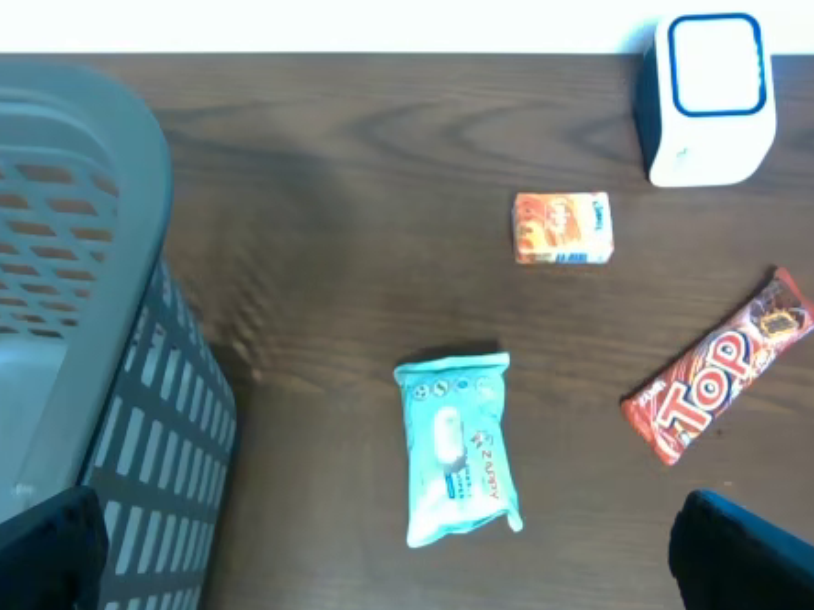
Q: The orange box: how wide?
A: Approx. 7.6 cm
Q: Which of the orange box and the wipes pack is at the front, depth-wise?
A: The wipes pack
